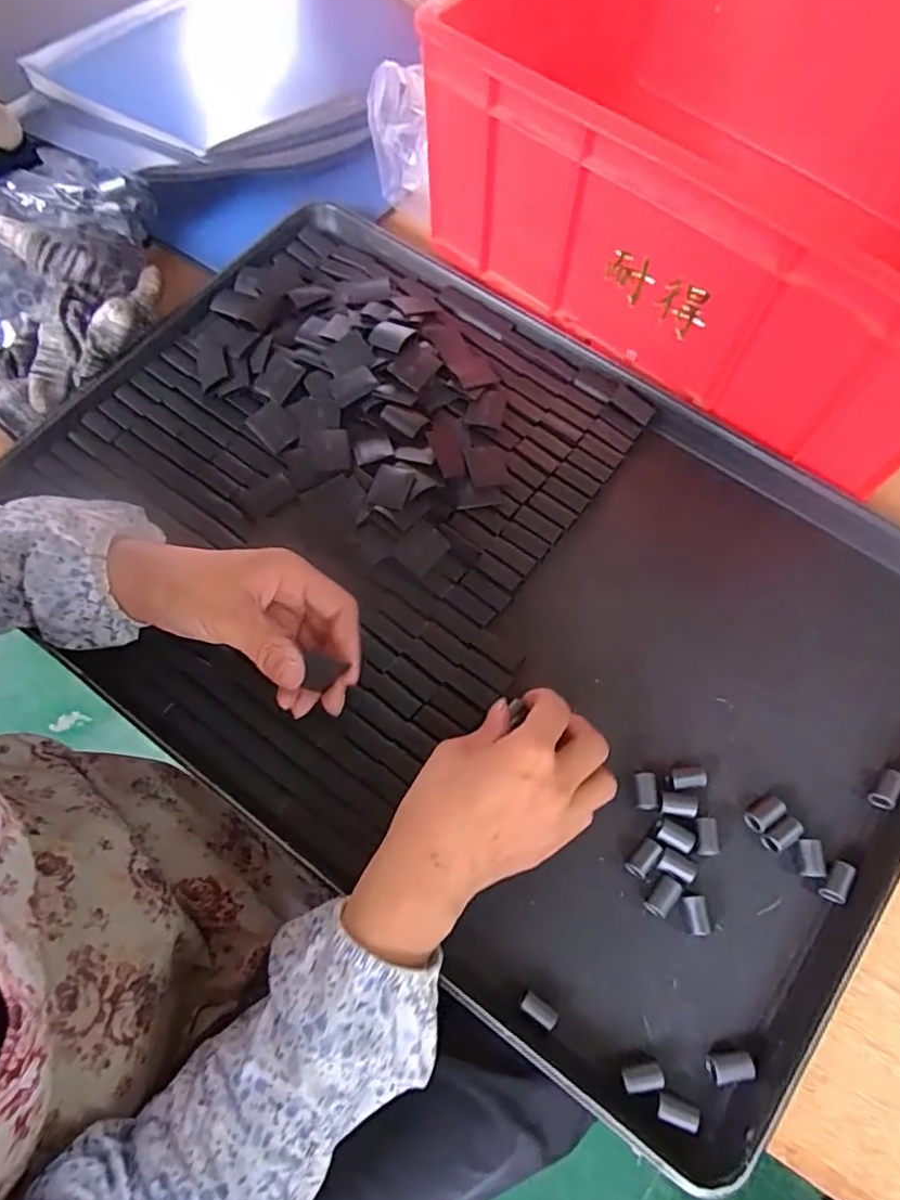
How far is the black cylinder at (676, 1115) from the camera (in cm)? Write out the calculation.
Edges: (658, 1103), (701, 1122)
Physical size ≈ 2.3 cm
Size in the image = √((701 - 658)² + (1122 - 1103)²) = 47 px
Focal length ≈ 640 px
Distance = focal length × physical size / size in the image = 640 × 2.3 / 47 = 31.3 cm
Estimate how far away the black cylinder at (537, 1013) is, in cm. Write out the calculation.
Edges: (521, 997), (557, 1024)
Physical size ≈ 2.3 cm
Size in the image = √((557 - 521)² + (1024 - 997)²) = 45 px
Distance = focal length × physical size / size in the image = 640 × 2.3 / 45 = 32.7 cm
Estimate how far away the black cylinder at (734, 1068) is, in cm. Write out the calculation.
Edges: (705, 1067), (756, 1067)
Physical size ≈ 2.6 cm
Size in the image = 756 - 705 = 51 px
Distance = focal length × physical size / size in the image = 640 × 2.6 / 51 = 32.6 cm
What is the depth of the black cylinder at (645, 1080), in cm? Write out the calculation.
Edges: (621, 1078), (665, 1078)
Physical size ≈ 2.2 cm
Size in the image = 665 - 621 = 44 px
Distance = focal length × physical size / size in the image = 640 × 2.2 / 44 = 32.0 cm
